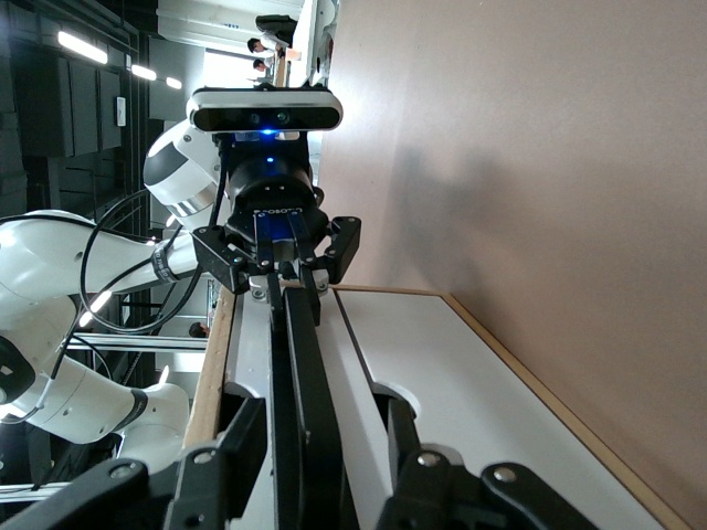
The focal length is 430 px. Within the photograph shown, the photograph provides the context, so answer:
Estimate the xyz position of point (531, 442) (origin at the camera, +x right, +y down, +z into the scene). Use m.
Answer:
(0.078, 0.078, 0.188)

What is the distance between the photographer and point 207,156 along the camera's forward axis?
40.1 centimetres

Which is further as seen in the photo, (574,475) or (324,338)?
(324,338)

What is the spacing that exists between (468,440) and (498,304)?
5.01 inches

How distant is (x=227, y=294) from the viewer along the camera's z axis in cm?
31.2

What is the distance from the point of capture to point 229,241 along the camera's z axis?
31.5cm

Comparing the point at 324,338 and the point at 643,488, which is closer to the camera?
the point at 643,488

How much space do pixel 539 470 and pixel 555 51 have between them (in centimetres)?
23.2

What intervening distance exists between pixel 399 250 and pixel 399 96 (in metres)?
0.215

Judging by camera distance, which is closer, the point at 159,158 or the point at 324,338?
the point at 324,338

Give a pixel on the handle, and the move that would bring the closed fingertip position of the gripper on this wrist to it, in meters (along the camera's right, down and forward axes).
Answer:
(298, 364), offset (-0.012, -0.020, 0.009)

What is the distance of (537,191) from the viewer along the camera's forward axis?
0.262m

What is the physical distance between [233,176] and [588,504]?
298mm

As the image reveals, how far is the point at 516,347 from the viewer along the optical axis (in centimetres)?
27.0

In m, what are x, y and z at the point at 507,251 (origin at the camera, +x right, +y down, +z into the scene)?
(0.101, -0.010, 0.286)

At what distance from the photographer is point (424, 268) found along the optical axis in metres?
0.428

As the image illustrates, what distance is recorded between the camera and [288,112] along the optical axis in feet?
0.974

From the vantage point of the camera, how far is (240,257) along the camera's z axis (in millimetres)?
288
